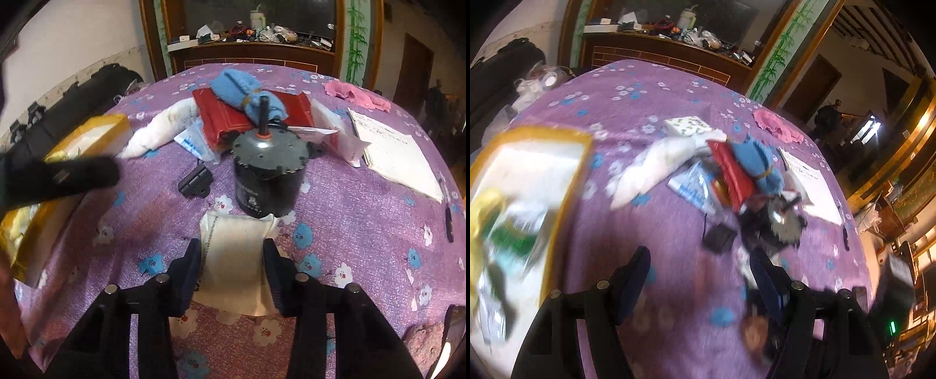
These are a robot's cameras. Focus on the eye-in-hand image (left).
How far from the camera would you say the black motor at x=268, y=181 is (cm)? 11.5 centimetres
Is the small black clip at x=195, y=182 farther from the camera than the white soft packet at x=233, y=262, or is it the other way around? The small black clip
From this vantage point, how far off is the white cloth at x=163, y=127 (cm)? 20.9 centimetres
